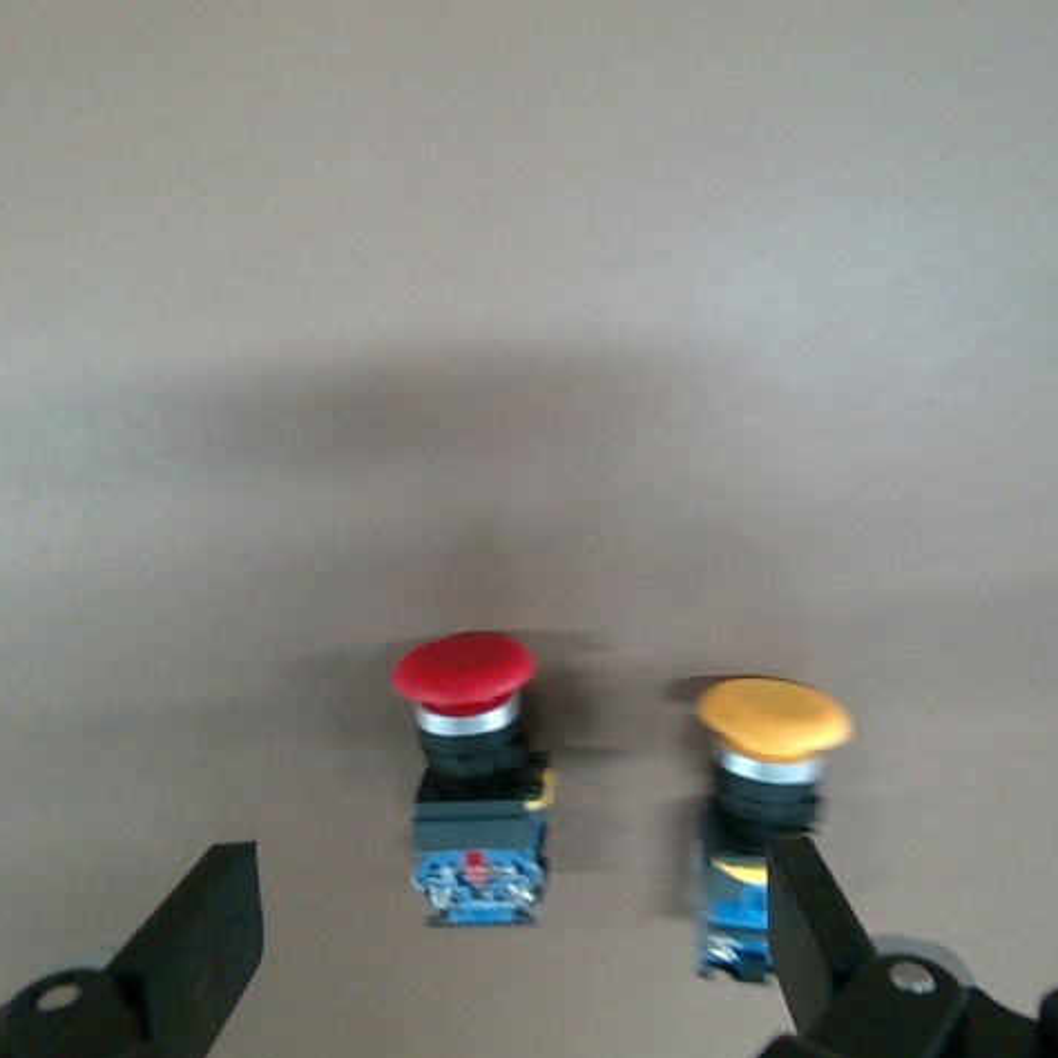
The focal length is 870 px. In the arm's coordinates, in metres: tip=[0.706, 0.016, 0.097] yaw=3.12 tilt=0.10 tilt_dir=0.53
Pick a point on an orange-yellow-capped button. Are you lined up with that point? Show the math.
Orange-yellow-capped button: at (771, 719)
Where the gripper would land: (555, 692)
Gap right in the picture ≈ 0.059 m
Gap up in the picture ≈ 0.001 m
Picture right, in the arm's axes = (cos(yaw), sin(yaw)) = (cos(3.12), sin(3.12)) = (-1.000, 0.022)
Picture up, in the arm's axes = (-sin(yaw), cos(yaw)) = (-0.022, -1.000)
Move = gap right × picture right + gap up × picture up = 0.059 × (-1.000, 0.022) + 0.001 × (-0.022, -1.000) = (-0.059, 0.000) m
New position = tip + move = (0.706, 0.016) + (-0.059, 0.000) = (0.647, 0.016) m
Length of the move = √((-0.059)² + 0.000²) = 0.059 m
Lined up (within 0.02 m)? 0.059 ≥ 0.02, so no
